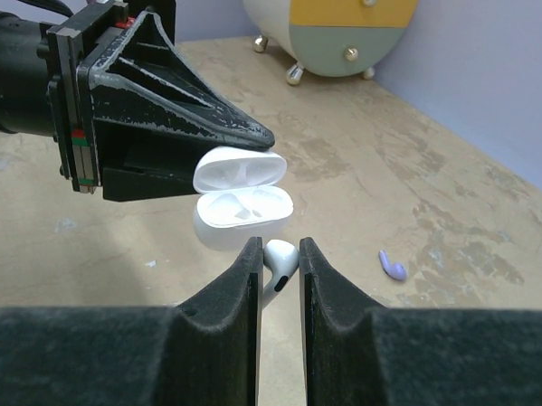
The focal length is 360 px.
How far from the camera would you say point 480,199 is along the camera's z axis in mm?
424

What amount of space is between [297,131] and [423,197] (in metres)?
0.178

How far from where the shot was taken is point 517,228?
39.5 centimetres

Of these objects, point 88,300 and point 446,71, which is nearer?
point 88,300

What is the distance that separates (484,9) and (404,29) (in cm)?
11.8

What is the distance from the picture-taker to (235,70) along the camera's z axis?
571mm

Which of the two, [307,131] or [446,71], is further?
[446,71]

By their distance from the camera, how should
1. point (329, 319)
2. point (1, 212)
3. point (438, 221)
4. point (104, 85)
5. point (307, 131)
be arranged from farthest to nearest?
point (307, 131) → point (438, 221) → point (1, 212) → point (104, 85) → point (329, 319)

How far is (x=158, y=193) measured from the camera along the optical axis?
0.597 feet

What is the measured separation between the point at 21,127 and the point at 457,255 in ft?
1.205

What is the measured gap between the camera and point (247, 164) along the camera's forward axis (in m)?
0.167

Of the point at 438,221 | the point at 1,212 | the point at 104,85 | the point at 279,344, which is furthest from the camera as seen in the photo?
the point at 438,221

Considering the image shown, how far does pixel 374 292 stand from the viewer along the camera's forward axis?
30.4cm

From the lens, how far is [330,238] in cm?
34.2

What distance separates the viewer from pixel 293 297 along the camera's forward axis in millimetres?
290

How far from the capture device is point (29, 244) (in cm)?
29.0

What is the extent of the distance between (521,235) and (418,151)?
0.538 ft

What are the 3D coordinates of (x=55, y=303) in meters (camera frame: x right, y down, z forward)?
(-0.155, 0.072, 0.259)

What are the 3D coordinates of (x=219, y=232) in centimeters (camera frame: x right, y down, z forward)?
(-2.3, 1.4, 16.2)

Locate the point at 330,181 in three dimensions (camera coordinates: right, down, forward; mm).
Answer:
(68, -25, 404)

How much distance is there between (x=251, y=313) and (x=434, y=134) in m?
0.517

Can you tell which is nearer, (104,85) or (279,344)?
(104,85)

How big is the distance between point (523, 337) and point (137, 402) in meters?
0.036
